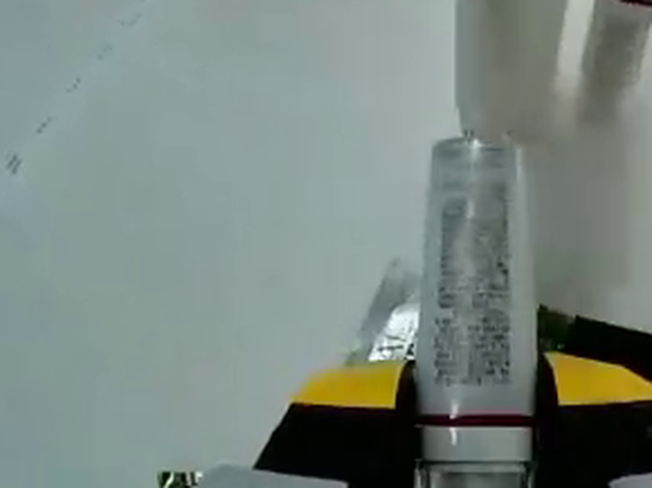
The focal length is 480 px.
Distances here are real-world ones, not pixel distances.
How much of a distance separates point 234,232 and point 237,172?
0.038 m

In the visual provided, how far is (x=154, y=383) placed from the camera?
0.719 ft

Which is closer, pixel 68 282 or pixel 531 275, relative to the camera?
pixel 531 275

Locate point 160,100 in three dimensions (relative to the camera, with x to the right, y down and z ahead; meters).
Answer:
(-0.121, -0.093, 0.313)

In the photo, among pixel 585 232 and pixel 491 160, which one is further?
pixel 585 232

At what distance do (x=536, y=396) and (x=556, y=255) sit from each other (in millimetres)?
112

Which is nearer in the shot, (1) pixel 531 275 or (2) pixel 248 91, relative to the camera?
(1) pixel 531 275

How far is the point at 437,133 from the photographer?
0.784 ft

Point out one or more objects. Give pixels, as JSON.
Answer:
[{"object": "clear tube", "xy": [473, 279]}]

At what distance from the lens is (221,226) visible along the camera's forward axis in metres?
0.249

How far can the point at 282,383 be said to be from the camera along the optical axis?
0.203m

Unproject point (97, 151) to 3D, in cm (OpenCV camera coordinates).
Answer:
(-16.5, -5.5, 30.6)

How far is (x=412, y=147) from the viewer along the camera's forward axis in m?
0.239

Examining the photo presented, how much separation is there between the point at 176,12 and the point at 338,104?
0.210 metres

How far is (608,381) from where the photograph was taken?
0.084 meters

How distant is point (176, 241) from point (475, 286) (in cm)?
18.3

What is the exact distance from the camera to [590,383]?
8.6cm

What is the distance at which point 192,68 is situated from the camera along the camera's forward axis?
0.320 meters
